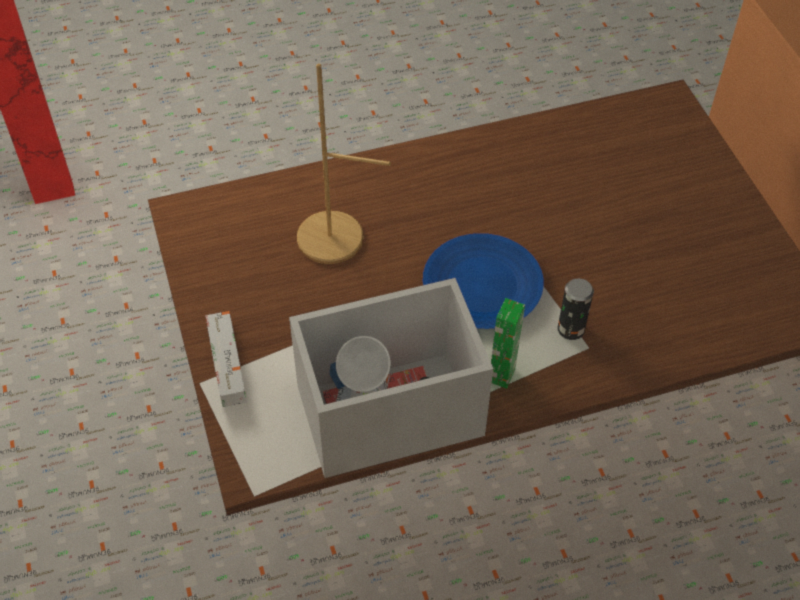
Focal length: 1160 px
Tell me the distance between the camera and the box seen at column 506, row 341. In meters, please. approximately 2.05 m
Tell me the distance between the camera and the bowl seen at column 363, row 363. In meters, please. approximately 2.02 m
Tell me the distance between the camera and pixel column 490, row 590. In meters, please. approximately 2.76 m
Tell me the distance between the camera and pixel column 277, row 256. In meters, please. approximately 2.35 m
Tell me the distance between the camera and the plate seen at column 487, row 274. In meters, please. approximately 2.32 m
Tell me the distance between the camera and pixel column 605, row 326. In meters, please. approximately 2.25 m
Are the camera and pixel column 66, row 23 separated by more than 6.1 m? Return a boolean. false
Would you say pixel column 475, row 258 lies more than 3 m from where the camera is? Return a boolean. false
